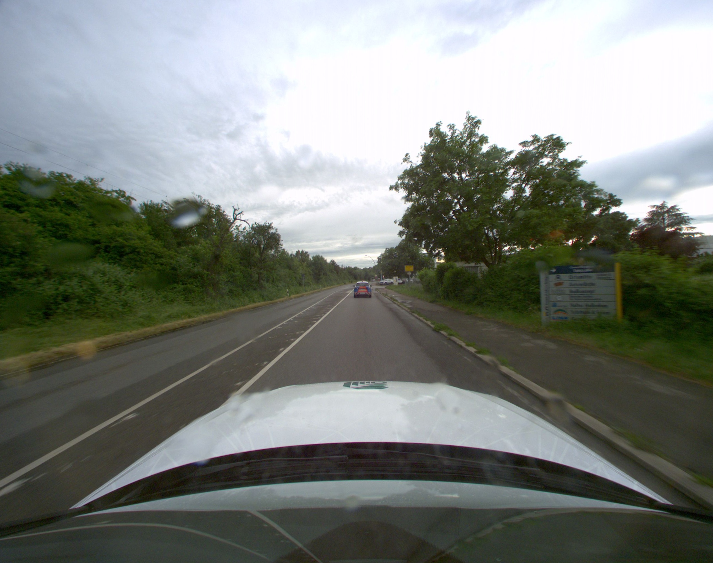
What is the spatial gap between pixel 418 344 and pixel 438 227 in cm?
1107

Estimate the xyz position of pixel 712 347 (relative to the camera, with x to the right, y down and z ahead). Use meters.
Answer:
(5.87, 1.11, 4.47)

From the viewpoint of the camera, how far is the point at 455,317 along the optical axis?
10102mm

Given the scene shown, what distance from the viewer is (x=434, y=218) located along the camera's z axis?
13.5 metres

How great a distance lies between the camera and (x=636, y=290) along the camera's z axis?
595 cm

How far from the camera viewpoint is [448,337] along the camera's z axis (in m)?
7.05

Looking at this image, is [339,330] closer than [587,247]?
Yes

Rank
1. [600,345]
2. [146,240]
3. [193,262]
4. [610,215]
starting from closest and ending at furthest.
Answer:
1. [600,345]
2. [146,240]
3. [193,262]
4. [610,215]

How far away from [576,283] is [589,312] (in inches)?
28.9

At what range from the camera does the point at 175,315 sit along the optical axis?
1324cm

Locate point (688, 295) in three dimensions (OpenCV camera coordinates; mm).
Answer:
(6370, 307, 5192)

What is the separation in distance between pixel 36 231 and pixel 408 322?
44.6 ft

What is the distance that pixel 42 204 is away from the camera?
1451cm

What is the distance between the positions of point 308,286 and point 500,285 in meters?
48.5

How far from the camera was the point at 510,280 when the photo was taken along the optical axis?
10875mm

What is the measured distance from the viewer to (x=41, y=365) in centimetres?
586

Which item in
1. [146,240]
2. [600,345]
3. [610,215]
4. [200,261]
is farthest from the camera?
[610,215]

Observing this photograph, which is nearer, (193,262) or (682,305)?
(682,305)

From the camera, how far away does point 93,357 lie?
6.68 metres

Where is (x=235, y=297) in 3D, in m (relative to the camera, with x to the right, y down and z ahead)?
(-11.12, 1.55, 23.60)

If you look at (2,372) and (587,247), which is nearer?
(2,372)

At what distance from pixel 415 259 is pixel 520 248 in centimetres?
4151

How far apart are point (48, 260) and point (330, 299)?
53.5ft
